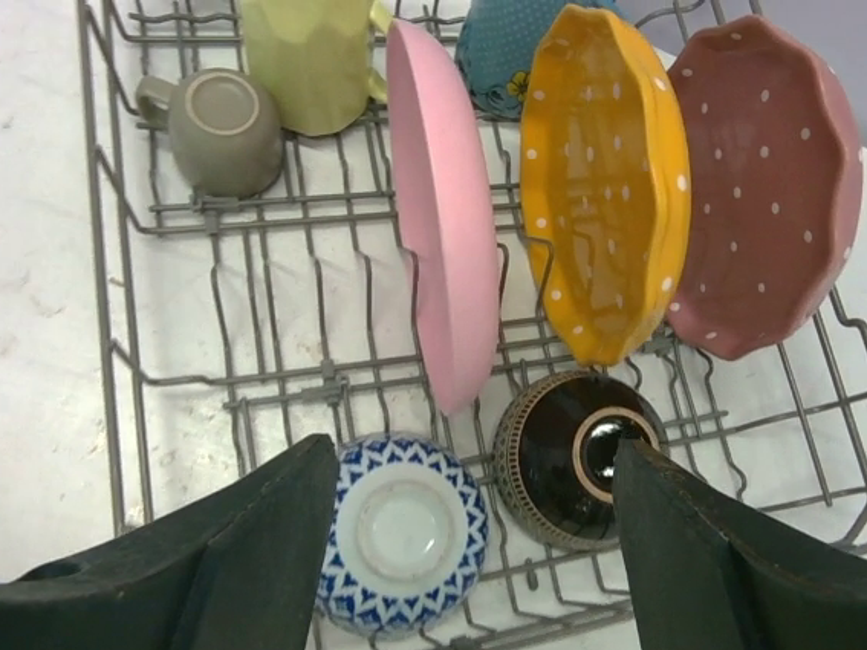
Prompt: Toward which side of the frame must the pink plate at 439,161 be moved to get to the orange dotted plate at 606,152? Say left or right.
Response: right

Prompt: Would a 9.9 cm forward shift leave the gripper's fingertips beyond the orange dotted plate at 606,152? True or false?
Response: false

